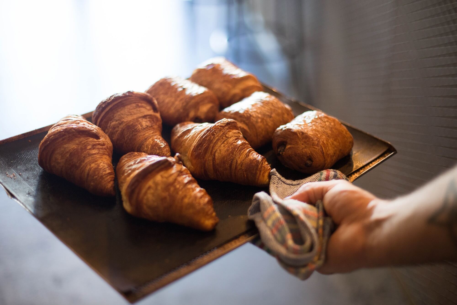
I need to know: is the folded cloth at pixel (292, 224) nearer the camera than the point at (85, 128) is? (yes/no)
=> yes
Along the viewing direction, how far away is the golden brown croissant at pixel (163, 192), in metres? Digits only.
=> 0.563
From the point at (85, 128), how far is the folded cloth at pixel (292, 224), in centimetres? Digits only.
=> 31.9
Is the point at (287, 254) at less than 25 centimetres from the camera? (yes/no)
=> no
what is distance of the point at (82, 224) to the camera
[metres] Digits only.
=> 0.572
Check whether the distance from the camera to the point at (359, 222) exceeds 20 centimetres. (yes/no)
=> yes
